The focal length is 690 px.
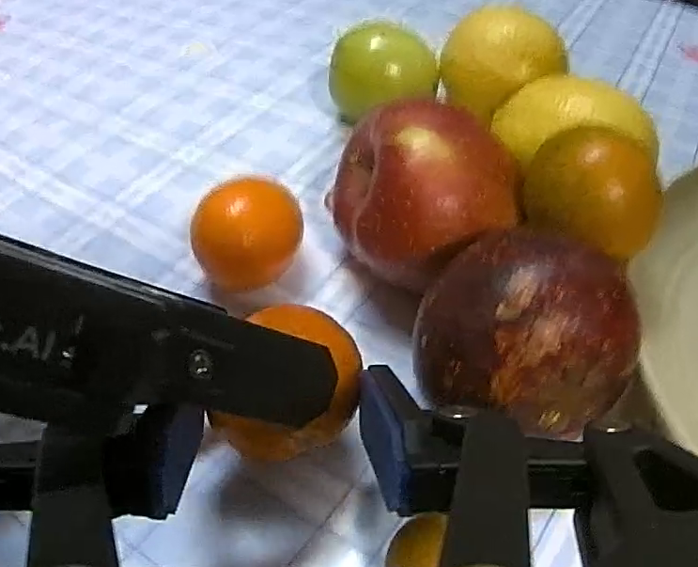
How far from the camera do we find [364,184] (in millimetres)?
215

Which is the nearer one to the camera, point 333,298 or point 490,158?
point 490,158

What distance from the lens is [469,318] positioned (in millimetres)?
162

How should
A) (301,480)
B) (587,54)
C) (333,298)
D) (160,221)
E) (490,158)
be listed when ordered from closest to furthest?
(301,480) < (490,158) < (333,298) < (160,221) < (587,54)

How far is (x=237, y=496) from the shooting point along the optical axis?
0.178 m

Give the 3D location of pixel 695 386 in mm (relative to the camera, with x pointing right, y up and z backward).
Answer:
(107, -34, -196)

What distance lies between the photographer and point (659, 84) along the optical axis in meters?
0.340

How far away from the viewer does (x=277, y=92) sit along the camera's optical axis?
33.3 cm

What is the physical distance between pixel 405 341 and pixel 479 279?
0.194 feet

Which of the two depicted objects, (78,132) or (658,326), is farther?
(78,132)

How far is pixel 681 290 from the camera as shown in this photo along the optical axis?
223 millimetres

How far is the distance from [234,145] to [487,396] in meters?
0.184

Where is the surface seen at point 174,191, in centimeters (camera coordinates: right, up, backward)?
(-7.0, 3.7, -27.5)

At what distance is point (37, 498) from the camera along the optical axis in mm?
72

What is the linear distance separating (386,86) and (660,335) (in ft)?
0.491

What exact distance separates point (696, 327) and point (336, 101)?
0.177 metres

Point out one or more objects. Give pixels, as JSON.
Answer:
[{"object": "yellow fruit", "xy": [418, 550]}]

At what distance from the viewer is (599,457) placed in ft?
0.286
